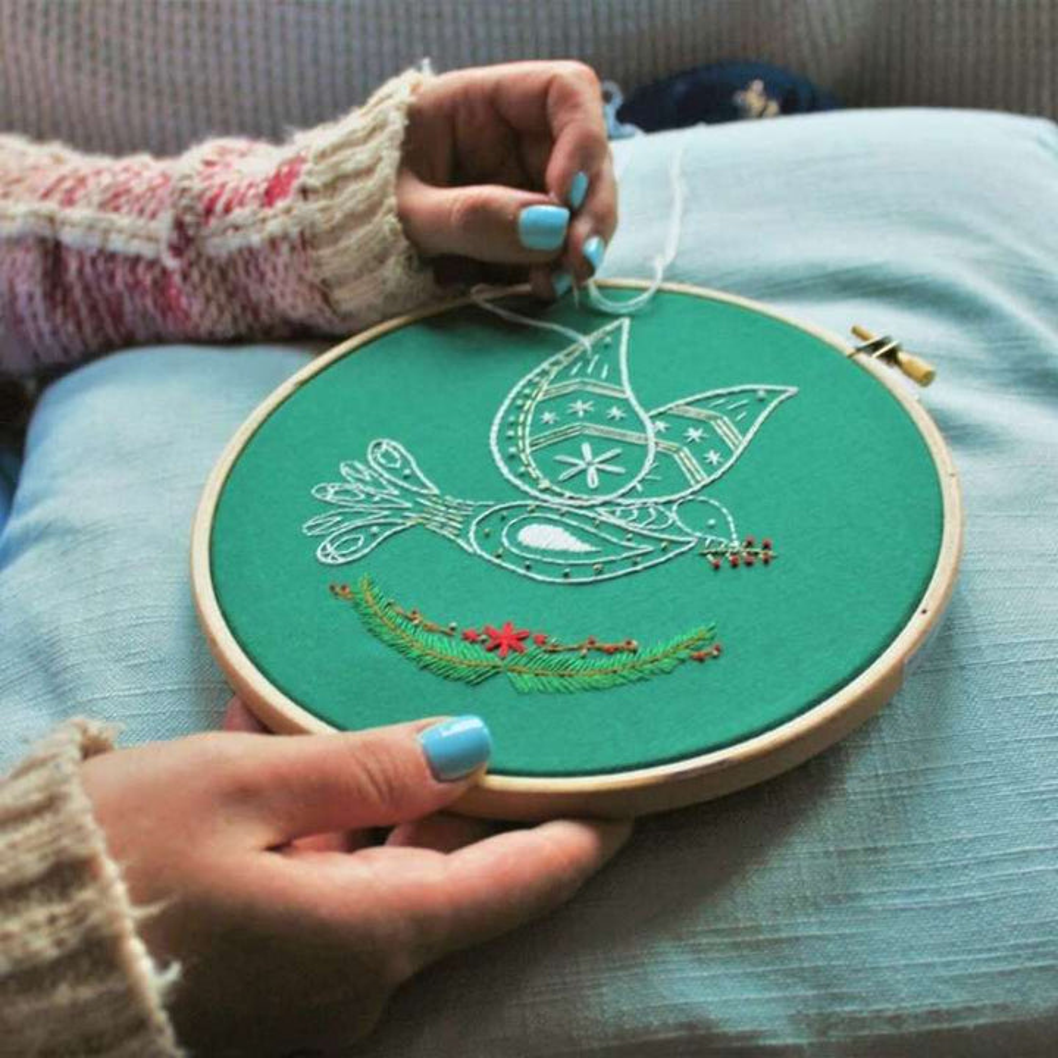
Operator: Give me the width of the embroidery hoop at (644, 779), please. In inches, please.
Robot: 7.1 inches
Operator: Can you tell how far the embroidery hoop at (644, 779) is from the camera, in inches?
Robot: 18.2 inches
